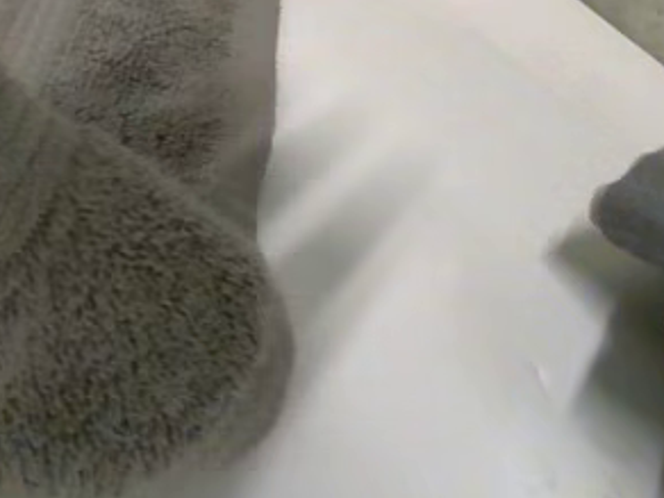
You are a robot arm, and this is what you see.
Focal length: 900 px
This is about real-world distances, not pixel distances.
The point at (480,264) and the point at (23,444) are 6.6 inches apart.
The photo places the point at (608,146) at a depth of 15.7 inches.
The nearer to the camera, of the point at (337,396) and the point at (462,78), is the point at (337,396).
Of the point at (274,210) and the point at (23,444), nearest the camera position is the point at (23,444).
The range from the camera to the point at (480,264) is 11.2 inches.
The distance between the camera and the point at (515,260) comes out to 11.6 inches.
The distance separating the point at (337,396) and the point at (462,78) is roughly 7.5 inches.
The distance from the point at (608,146) to the point at (515,260) is 5.1 inches.
